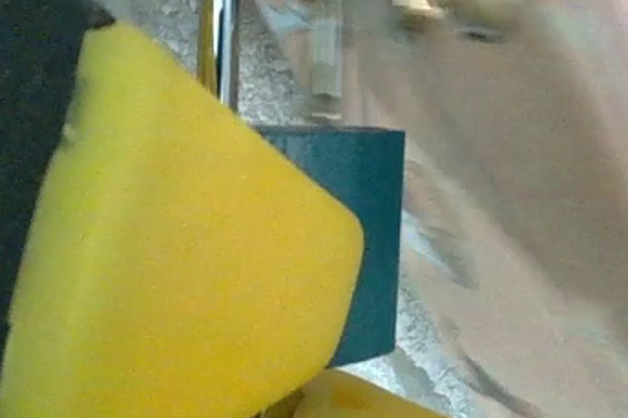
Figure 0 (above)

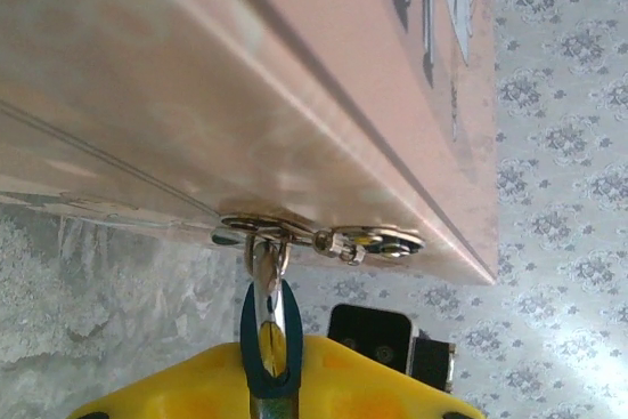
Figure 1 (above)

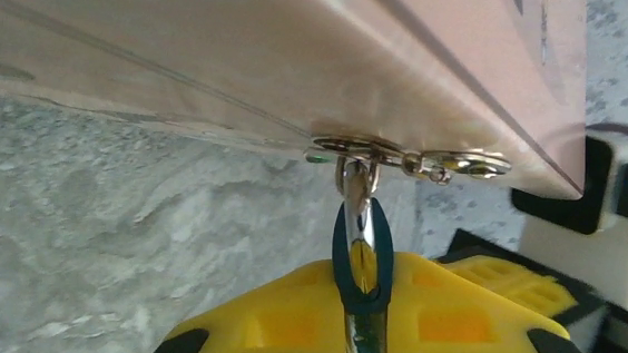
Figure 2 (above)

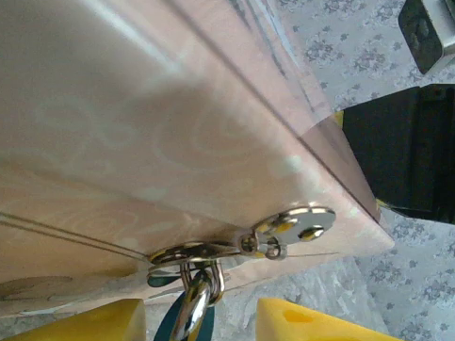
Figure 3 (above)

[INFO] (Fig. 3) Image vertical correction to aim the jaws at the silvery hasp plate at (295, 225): up
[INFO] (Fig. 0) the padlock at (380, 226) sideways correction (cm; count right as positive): 1.1
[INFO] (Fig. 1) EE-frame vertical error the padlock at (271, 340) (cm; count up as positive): 1.5
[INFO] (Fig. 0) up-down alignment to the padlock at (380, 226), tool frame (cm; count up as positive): 3.1
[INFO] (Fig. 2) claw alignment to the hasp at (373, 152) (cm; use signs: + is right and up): [0.1, 2.8]
